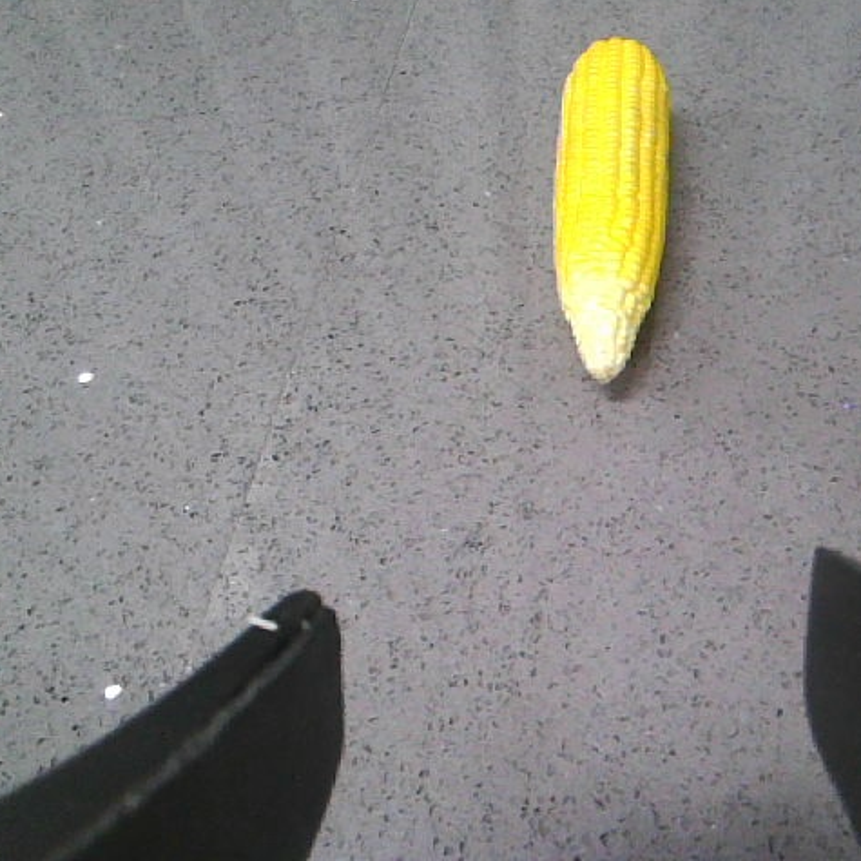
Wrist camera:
Q1. Gripper aimed at the corn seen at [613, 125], within 3.2 cm?
A1. no

Q2. Distance of the corn from the lens, in centimeters?
A2. 37.5 cm

